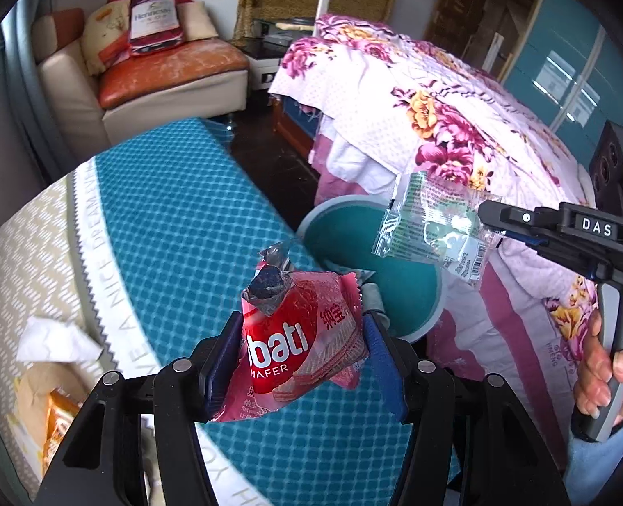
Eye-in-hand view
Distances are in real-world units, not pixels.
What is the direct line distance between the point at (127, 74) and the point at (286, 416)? 1198 millimetres
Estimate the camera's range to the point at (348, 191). 604 millimetres
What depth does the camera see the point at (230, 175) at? 295 millimetres
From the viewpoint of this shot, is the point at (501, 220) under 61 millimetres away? nope
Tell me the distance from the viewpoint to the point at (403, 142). 424 millimetres
